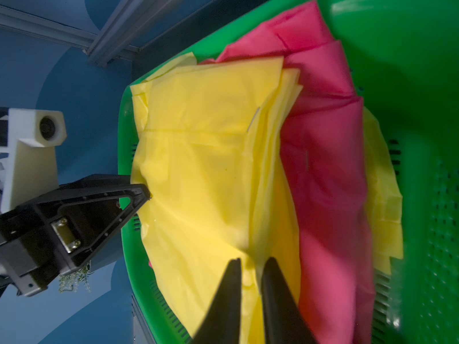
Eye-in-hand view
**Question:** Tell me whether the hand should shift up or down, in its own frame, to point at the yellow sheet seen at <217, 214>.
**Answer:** up

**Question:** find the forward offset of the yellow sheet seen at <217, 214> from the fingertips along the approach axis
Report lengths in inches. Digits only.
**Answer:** 0.7

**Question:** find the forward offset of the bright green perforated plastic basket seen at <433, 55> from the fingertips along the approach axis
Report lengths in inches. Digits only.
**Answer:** 1.0

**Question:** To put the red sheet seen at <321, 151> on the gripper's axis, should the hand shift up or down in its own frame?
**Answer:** up

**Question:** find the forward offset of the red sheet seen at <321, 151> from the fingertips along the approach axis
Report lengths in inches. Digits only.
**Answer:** 0.9

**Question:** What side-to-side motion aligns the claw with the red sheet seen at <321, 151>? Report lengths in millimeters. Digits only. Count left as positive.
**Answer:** -36

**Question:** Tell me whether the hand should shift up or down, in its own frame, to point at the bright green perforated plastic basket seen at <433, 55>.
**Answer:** up

